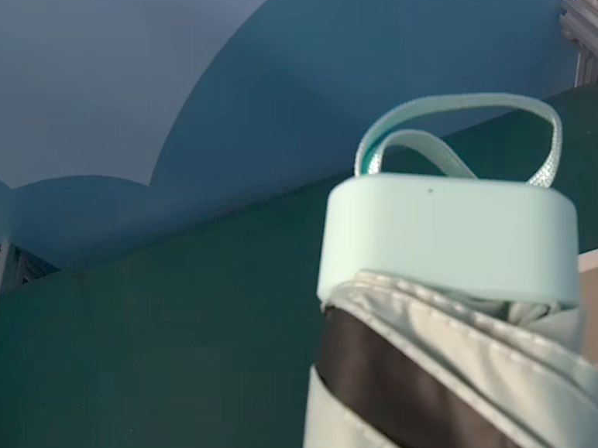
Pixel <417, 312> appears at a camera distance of 7.6 cm.
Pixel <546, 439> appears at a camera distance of 6.5 cm.
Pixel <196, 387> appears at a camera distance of 48.0 cm.
